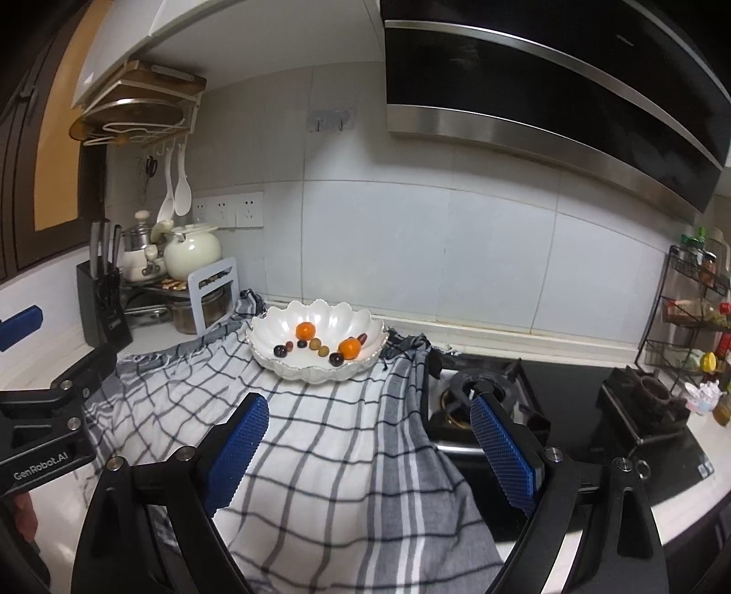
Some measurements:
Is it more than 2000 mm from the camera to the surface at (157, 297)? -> Nope.
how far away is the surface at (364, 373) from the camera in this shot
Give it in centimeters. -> Roughly 53.5 cm.
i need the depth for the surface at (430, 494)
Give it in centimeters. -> Roughly 28.6 cm.
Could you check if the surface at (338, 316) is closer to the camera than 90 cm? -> Yep.
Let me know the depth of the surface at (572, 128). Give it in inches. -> Roughly 13.1 in.
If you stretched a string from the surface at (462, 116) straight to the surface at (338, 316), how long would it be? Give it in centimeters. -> Roughly 51.1 cm.
